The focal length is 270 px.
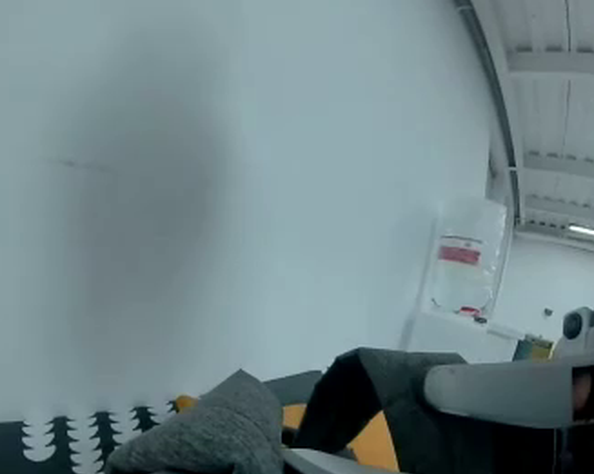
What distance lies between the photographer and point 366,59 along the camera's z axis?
2.135 ft

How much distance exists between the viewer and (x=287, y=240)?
1.717 feet

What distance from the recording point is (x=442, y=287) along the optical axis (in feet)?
3.115

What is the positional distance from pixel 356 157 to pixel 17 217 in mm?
636

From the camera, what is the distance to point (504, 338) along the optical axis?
115.7 centimetres

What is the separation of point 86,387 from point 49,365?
0.061m

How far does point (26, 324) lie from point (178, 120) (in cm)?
32.4

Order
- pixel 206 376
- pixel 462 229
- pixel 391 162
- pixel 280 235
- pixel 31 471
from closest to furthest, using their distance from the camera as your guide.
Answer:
pixel 31 471 < pixel 206 376 < pixel 280 235 < pixel 391 162 < pixel 462 229

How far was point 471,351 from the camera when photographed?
823 mm

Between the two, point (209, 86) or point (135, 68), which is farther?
point (209, 86)

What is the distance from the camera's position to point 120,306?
311 millimetres

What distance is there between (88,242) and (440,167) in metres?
1.153

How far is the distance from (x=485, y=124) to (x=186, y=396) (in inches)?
84.21

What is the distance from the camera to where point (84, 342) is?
0.274 meters

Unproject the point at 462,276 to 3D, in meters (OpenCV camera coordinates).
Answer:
(0.598, 0.120, 0.921)

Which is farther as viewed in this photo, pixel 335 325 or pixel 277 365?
pixel 335 325

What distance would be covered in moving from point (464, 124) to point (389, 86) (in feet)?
2.528

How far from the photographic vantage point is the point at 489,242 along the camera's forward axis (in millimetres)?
896

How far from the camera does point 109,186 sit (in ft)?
0.972

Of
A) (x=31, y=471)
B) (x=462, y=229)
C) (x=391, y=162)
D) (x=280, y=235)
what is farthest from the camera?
(x=462, y=229)

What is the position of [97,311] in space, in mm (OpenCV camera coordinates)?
(-255, 84, 287)

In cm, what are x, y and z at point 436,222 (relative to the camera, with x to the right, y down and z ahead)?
(54.1, -7.2, 103.9)

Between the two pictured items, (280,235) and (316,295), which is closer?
(280,235)
